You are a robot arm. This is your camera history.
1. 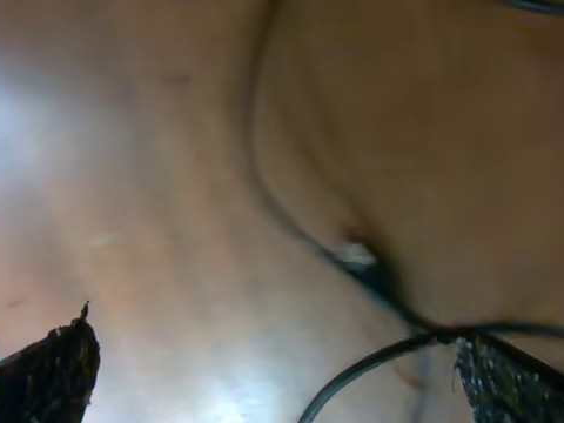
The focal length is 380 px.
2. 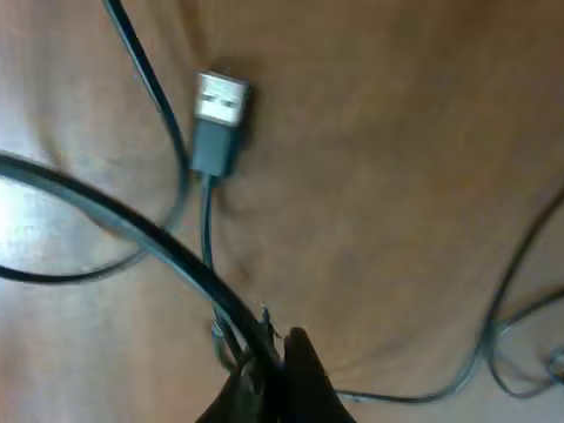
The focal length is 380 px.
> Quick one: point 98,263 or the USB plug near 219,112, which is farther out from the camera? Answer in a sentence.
Point 98,263 is further.
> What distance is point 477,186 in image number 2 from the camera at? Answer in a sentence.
That's 14.7 cm.
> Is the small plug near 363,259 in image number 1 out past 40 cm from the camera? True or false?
false
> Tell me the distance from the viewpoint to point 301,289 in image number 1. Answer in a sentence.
I'd say 18.3 cm.
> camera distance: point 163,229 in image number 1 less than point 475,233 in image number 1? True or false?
false
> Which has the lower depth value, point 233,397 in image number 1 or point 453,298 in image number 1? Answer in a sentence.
Point 453,298 in image number 1 is nearer the lens.
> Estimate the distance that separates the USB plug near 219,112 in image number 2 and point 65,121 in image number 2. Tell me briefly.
roughly 4.7 cm
